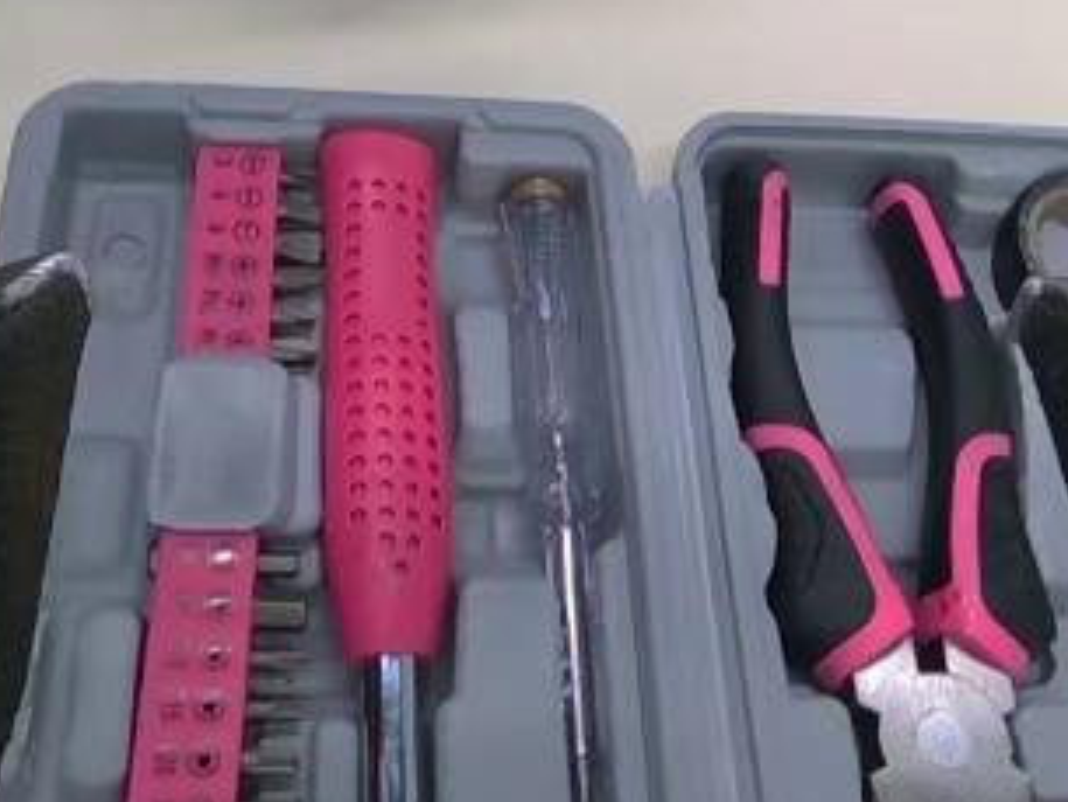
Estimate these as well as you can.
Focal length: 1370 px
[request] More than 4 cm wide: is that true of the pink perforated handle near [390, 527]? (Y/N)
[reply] N.
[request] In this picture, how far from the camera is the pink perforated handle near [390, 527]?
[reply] About 22.4 cm.
